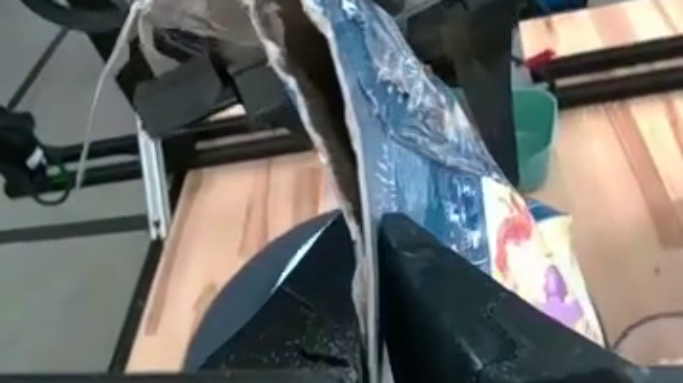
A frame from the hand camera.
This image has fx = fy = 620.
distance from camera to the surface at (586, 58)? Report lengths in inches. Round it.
I'd say 30 inches.

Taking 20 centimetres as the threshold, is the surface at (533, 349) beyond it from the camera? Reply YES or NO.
NO

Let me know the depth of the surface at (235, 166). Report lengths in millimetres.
Roughly 826 millimetres from the viewpoint.

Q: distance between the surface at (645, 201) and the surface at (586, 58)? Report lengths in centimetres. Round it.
Approximately 22 centimetres.

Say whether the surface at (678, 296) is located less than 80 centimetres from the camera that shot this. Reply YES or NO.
YES

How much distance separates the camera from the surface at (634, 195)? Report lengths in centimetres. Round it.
63 centimetres or so.

